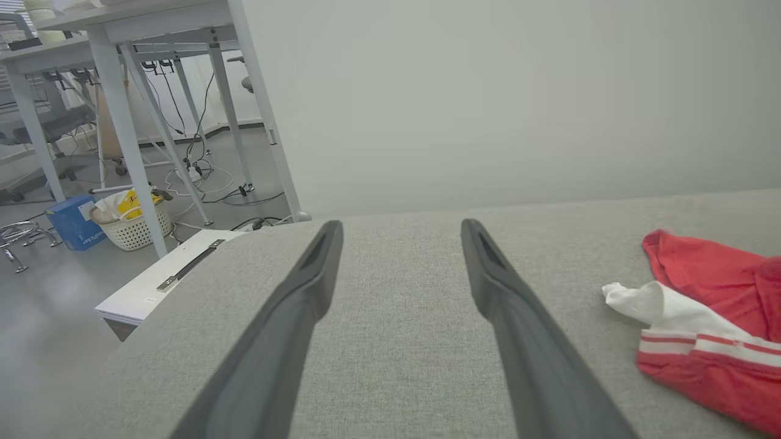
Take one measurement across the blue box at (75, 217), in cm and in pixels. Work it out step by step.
Physical size ~ 21.3 cm
Opposite edges: (67, 200), (90, 246)
Size in the image = sqrt((90 - 67)**2 + (246 - 200)**2) = 51 px
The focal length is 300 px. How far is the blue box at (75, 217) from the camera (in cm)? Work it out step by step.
Depth = focal length * physical size / size in the image = 300 * 21.3 / 51 = 125.3 cm
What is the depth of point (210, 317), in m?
0.314
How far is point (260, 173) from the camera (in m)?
1.827
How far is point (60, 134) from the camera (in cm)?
183.7
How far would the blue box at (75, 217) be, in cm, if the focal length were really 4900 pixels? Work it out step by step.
Depth = focal length * physical size / size in the image = 4900 * 21.3 / 51 = 2046.5 cm
